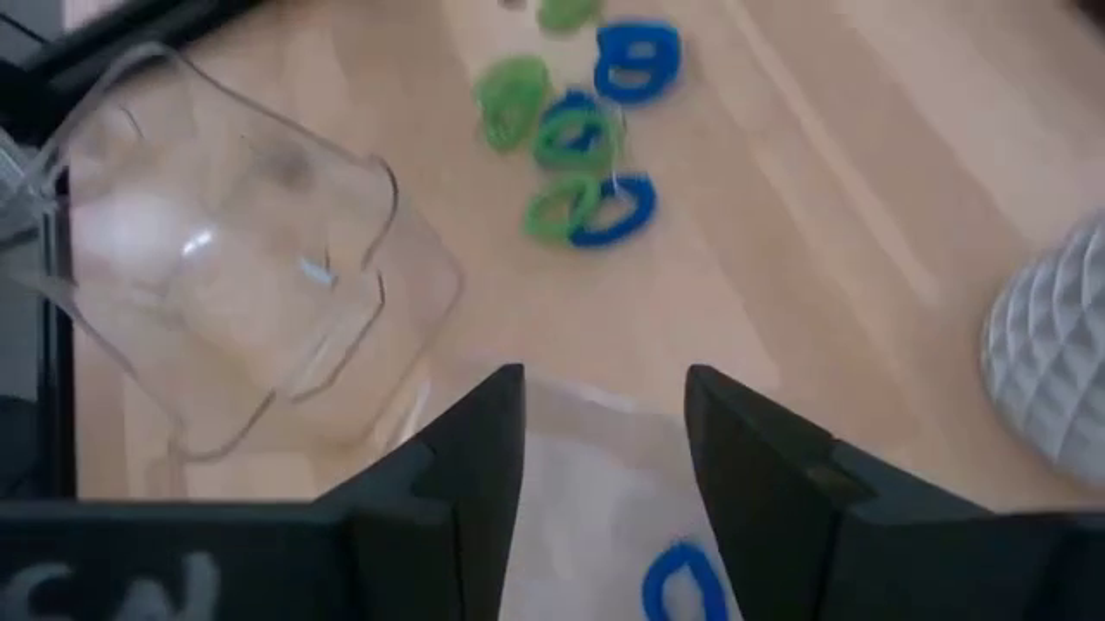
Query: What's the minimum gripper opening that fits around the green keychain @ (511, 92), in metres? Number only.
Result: 0.050
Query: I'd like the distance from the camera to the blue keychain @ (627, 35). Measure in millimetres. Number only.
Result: 406
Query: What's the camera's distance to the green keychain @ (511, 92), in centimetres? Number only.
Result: 41.3
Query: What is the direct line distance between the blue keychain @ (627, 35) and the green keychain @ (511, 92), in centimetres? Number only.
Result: 9.4
